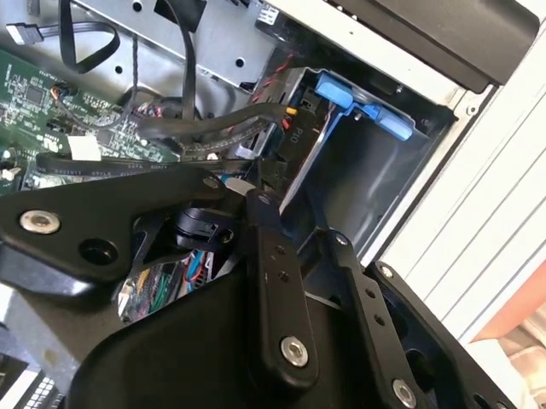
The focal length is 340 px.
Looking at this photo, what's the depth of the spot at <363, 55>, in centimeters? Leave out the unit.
13.1
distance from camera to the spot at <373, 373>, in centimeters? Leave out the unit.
6.8
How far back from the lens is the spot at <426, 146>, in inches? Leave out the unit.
6.3
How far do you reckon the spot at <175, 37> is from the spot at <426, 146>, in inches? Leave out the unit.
5.7
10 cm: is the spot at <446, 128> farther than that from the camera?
Yep.
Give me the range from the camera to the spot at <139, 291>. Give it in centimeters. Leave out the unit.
24.7
